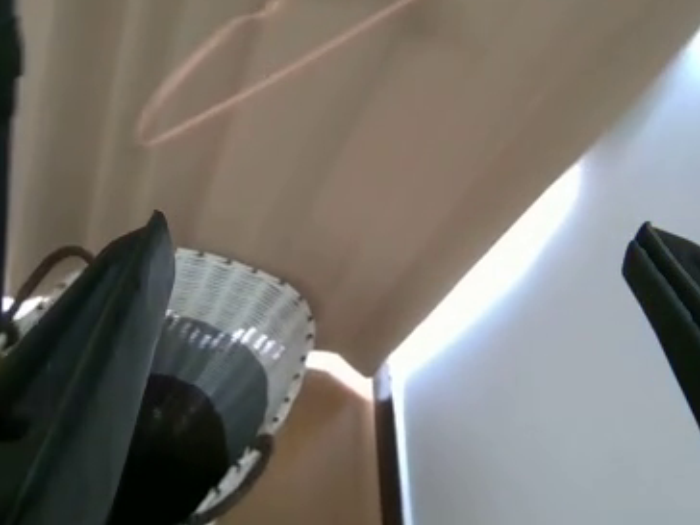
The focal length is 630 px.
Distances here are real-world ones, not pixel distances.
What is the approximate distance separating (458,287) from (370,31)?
61.4cm

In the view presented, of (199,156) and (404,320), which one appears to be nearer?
(199,156)

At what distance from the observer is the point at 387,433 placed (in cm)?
139.3

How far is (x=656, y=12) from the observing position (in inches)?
32.66

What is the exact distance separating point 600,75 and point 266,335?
64.1cm

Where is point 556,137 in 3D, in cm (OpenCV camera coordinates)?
(32.9, -19.7, 99.4)

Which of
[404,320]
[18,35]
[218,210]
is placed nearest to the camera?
[18,35]

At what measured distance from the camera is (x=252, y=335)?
40.32 inches

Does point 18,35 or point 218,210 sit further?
point 218,210

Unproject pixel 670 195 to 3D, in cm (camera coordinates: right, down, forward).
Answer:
(44.7, -9.3, 86.7)

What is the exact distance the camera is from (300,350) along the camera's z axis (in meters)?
0.924

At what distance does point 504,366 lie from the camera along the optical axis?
1.099m

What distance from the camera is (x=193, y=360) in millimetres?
1082

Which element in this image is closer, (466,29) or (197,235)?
(466,29)

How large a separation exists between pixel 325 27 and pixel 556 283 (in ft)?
1.787

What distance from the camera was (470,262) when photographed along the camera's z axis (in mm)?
1238

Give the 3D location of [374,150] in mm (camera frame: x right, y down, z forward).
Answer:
(40, -176, 1007)

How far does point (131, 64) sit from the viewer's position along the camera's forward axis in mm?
847

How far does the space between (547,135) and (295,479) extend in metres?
0.827

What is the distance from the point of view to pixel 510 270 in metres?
1.145

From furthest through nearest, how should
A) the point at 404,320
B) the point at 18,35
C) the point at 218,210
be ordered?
the point at 404,320, the point at 218,210, the point at 18,35

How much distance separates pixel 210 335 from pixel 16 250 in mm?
399

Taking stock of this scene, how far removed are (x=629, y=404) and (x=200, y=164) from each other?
722mm
